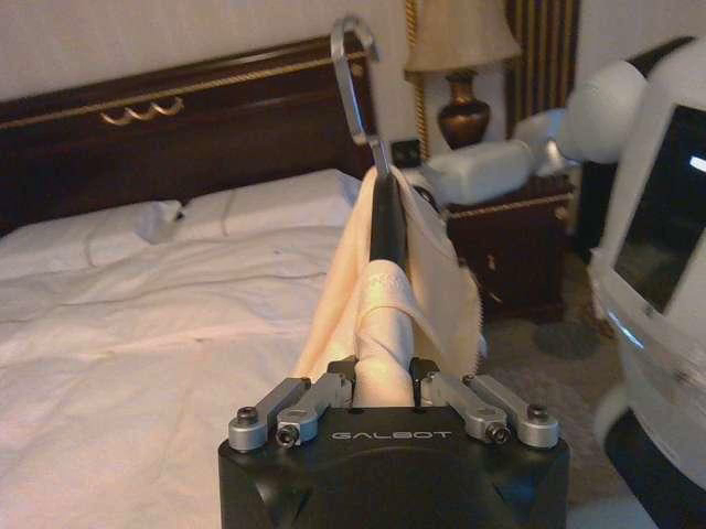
Is the camera closer to point (43, 62) than to point (268, 347)? (yes/no)
Answer: No
Which is more close to camera, point (297, 313) or point (551, 44)?
Answer: point (297, 313)
Which is further off, point (273, 243) or point (553, 100)?
Answer: I think point (553, 100).
